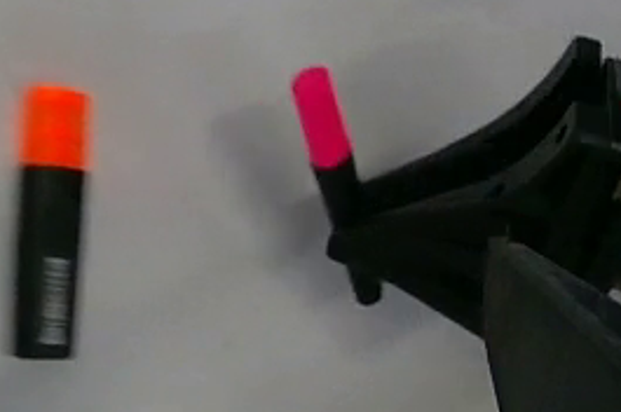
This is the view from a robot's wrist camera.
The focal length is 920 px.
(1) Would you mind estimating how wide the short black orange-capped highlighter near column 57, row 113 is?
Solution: 2.4cm
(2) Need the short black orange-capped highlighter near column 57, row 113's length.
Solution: 10.6cm
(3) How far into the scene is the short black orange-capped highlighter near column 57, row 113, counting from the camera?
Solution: 36.6cm
